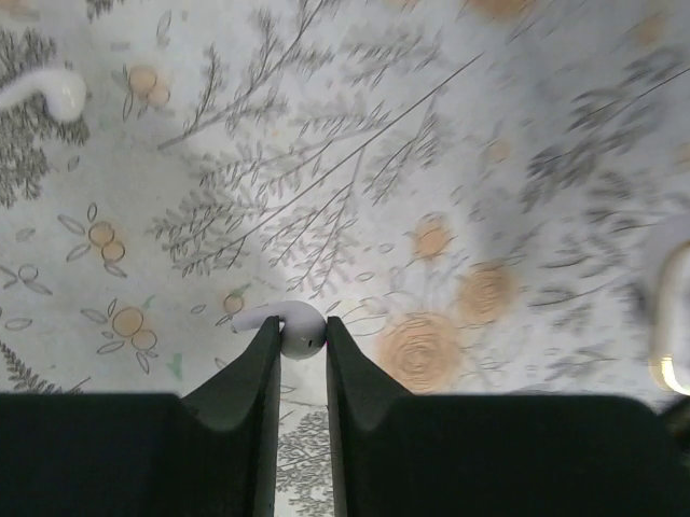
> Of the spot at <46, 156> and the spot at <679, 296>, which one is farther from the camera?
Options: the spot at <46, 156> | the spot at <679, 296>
the spot at <46, 156>
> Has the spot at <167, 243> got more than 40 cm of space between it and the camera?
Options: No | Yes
No
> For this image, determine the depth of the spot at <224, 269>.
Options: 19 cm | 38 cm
19 cm
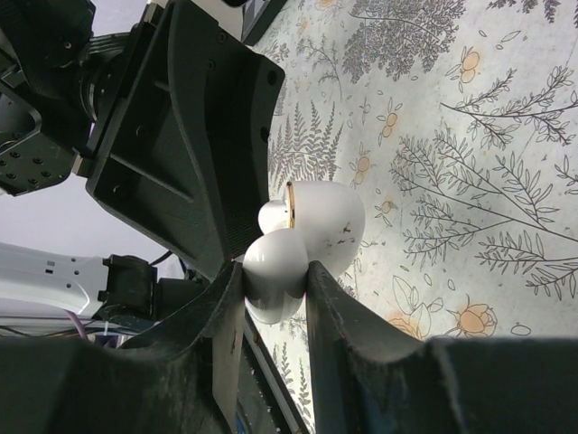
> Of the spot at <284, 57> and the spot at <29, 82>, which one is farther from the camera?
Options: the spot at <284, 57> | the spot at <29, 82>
the spot at <284, 57>
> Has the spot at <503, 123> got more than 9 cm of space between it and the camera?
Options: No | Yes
Yes
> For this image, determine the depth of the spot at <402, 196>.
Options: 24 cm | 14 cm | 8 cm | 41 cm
24 cm
